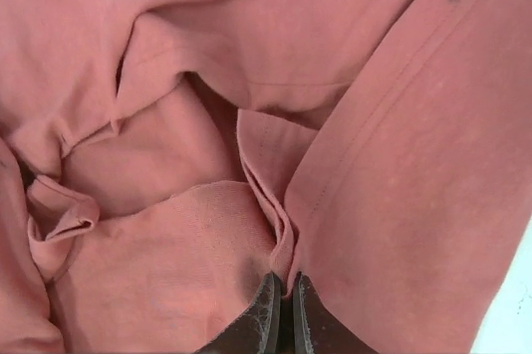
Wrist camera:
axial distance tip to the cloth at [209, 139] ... 7.0 centimeters
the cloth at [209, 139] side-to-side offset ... 3.7 centimeters left
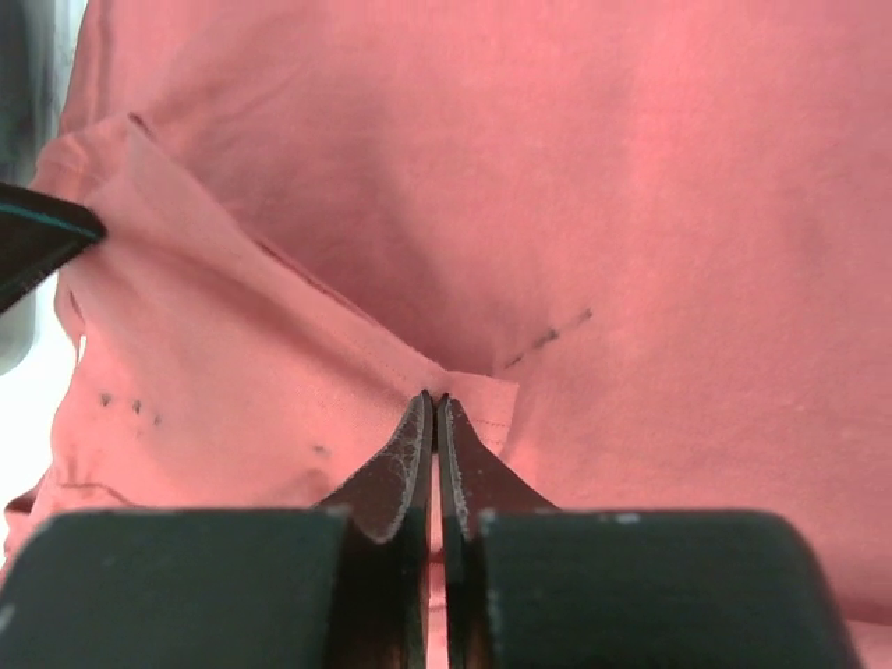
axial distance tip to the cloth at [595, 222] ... 6.9 centimeters
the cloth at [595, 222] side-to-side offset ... 5.5 centimeters right
